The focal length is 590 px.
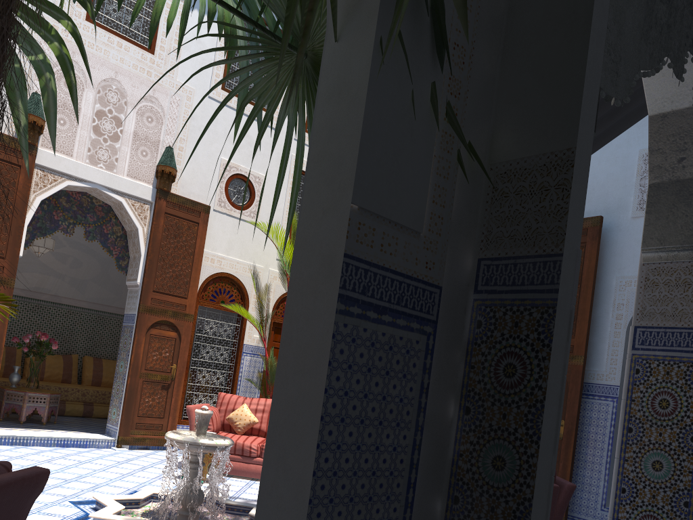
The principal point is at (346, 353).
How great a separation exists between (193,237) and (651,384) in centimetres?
479

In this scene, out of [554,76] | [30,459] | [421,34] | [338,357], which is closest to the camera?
[338,357]

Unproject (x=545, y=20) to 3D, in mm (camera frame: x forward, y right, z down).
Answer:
(1528, 514, -858)

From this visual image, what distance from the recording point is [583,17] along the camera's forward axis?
145 cm

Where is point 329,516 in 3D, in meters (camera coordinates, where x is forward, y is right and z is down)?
(1.27, -0.04, 0.35)

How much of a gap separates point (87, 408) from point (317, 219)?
668 cm

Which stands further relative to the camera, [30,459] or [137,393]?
[137,393]

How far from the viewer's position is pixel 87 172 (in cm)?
530

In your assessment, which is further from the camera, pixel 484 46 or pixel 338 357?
pixel 484 46

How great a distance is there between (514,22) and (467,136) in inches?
14.3

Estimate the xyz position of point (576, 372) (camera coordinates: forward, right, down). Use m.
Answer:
(4.71, 1.83, 0.15)

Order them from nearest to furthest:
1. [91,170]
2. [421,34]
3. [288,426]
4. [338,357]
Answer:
1. [288,426]
2. [338,357]
3. [421,34]
4. [91,170]

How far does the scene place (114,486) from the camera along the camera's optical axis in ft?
13.4

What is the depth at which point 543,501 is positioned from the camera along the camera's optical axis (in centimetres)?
132

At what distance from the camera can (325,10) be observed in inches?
59.6

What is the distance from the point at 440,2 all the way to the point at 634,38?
55 cm

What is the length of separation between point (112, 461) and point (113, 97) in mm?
3278

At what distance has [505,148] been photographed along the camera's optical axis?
156cm

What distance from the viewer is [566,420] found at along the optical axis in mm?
4721

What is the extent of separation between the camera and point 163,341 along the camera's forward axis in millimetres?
5847

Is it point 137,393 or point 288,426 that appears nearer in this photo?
point 288,426

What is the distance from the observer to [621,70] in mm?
1460

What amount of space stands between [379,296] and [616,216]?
415 cm
